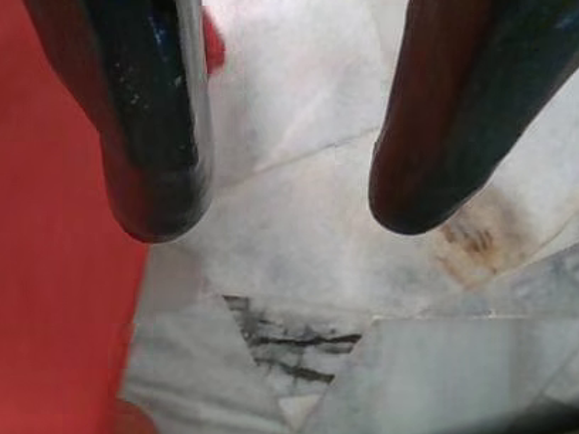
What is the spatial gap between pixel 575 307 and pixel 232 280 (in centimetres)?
47.8

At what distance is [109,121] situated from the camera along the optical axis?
62 mm

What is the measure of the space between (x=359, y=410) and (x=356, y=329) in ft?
0.482

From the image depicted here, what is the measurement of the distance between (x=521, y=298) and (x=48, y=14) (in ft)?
2.703

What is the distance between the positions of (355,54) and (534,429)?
640 mm

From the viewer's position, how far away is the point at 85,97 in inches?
2.41

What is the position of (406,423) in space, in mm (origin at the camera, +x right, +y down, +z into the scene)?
(178, 318, 873)

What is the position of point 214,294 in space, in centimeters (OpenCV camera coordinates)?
(-10.4, 10.8, 77.2)

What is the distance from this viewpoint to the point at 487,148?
71 millimetres

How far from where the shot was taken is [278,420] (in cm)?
86.3

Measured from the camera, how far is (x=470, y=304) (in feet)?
2.602

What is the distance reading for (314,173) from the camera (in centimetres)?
70.8

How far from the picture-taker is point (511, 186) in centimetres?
72.6

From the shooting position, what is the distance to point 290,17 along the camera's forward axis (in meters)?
0.633

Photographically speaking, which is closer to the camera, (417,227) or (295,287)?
(417,227)

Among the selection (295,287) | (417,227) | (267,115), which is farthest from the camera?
(295,287)

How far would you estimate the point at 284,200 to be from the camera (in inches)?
28.37

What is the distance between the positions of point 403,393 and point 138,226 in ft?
2.717

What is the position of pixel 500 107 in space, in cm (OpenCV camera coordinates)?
(2.3, -1.2, 6.4)

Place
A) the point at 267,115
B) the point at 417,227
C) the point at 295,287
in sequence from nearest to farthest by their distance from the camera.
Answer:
the point at 417,227
the point at 267,115
the point at 295,287

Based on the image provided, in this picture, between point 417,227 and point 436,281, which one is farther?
point 436,281

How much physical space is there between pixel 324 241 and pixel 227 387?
27.9cm
